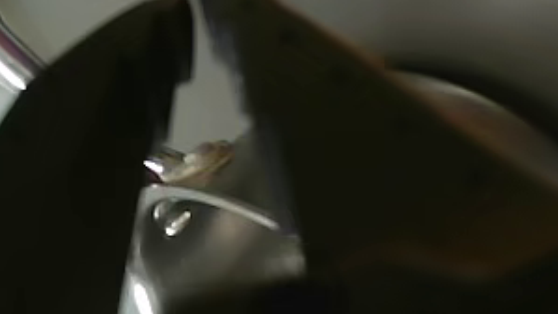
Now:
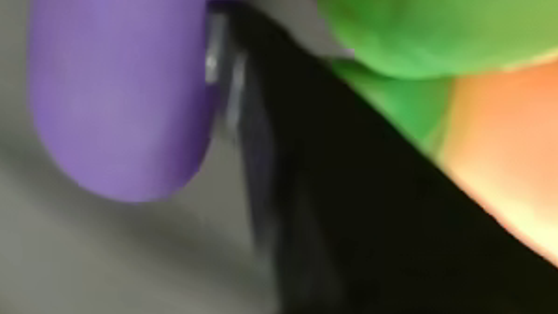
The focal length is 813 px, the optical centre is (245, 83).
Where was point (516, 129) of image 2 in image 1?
out of view
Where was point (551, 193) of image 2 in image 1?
out of view
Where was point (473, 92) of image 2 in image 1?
out of view
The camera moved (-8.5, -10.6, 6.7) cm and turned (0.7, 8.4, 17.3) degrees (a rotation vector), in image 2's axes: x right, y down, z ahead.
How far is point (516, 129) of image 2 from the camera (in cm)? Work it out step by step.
Match in image 1: out of view, so can't triangulate
Depth by eye ≈ 13.5 cm
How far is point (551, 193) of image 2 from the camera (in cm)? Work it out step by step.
Match in image 1: out of view, so can't triangulate
Depth by eye ≈ 13.4 cm
